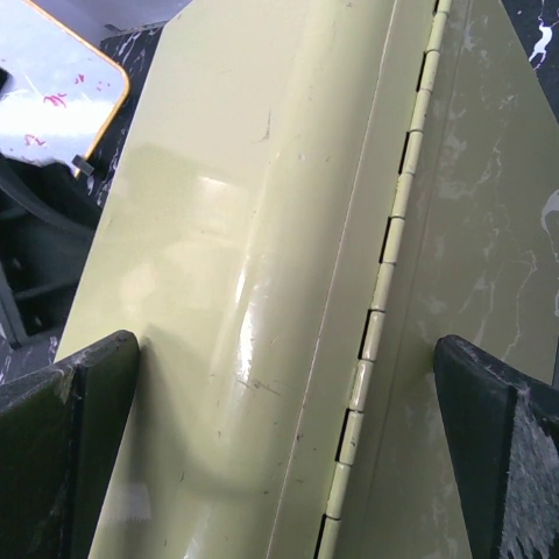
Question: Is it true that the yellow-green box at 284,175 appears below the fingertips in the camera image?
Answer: No.

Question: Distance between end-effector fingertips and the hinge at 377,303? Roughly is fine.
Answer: 4 cm.

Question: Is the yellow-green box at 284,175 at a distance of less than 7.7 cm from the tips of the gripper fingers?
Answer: Yes.

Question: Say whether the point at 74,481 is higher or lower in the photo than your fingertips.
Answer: Lower.

